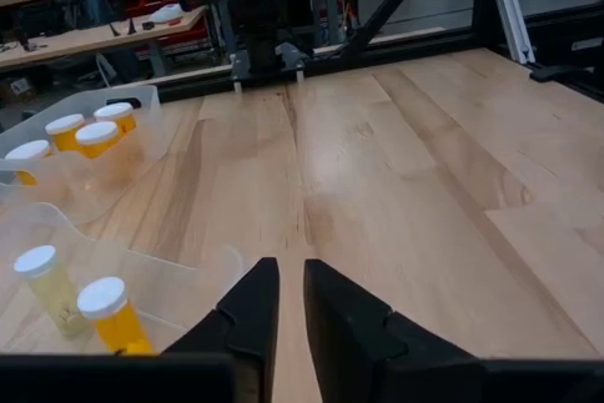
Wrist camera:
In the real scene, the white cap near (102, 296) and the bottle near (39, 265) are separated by 67 mm, point to point.
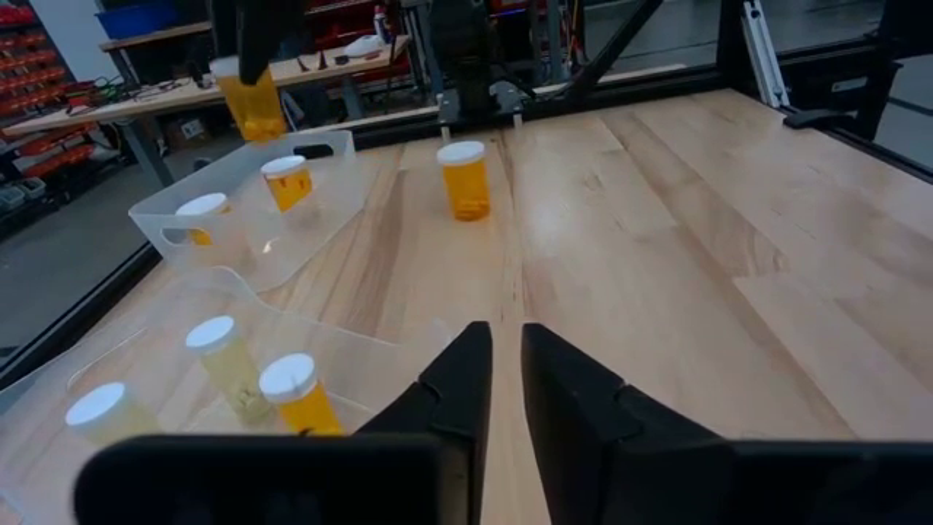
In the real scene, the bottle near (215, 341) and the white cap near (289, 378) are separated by 69 mm, point to point.
